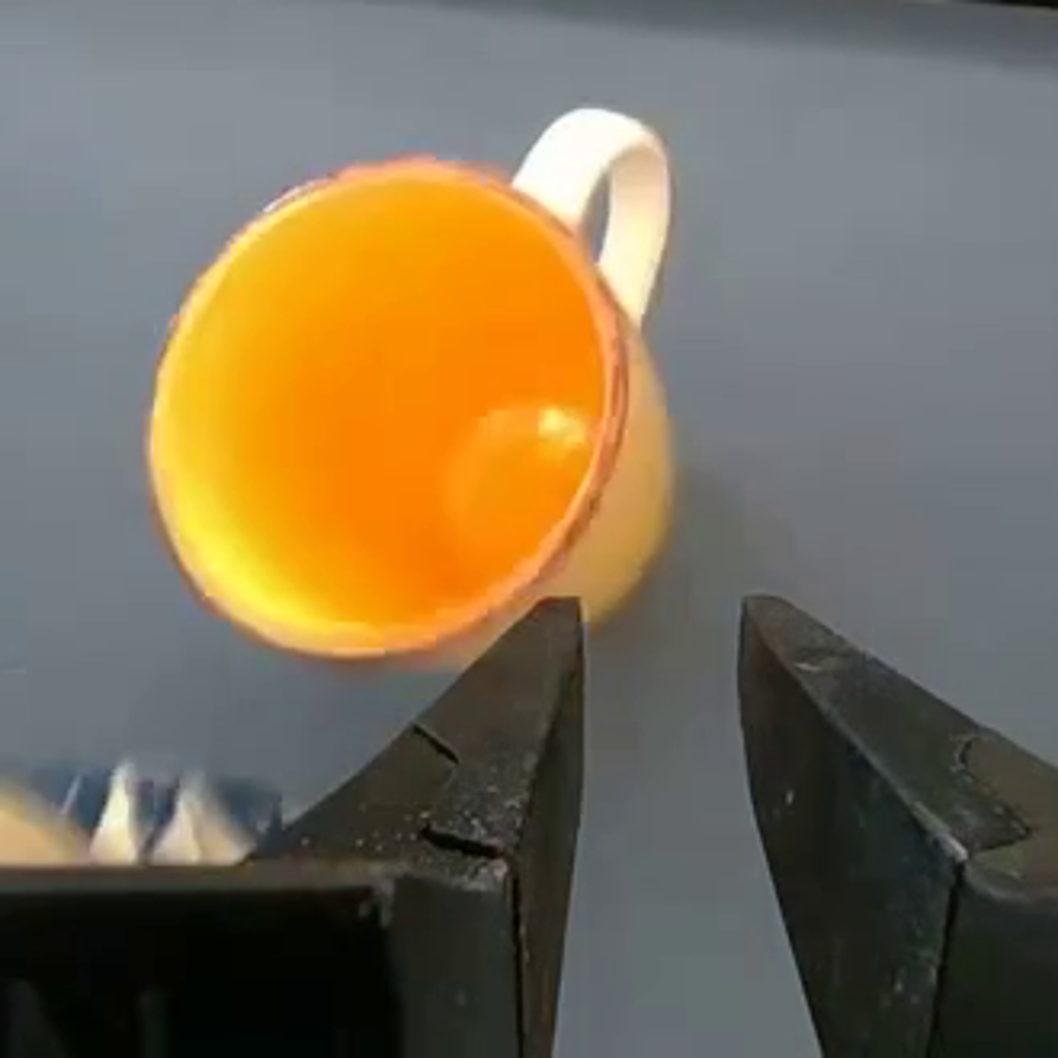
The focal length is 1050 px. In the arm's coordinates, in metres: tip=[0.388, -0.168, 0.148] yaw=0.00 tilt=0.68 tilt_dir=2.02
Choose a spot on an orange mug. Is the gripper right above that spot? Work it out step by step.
Orange mug: at (395, 402)
Where the gripper would land: (835, 705)
Error right in the picture ≈ -0.085 m
Error up in the picture ≈ 0.063 m
Picture right, in the arm's axes = (cos(yaw), sin(yaw)) = (cos(0.00), sin(0.00)) = (1.000, 0.000)
Picture up, in the arm's axes = (-sin(yaw), cos(yaw)) = (0.000, 1.000)
Move = error right × picture right + error up × picture up = -0.085 × (1.000, 0.000) + 0.063 × (0.000, 1.000) = (-0.085, 0.063) m
Target = tip + move = (0.388, -0.168) + (-0.085, 0.063) = (0.303, -0.105) m
Length of the move = √((-0.085)² + 0.063²) = 0.106 m
Lined up (within 0.02 m)? 0.106 ≥ 0.02, so no
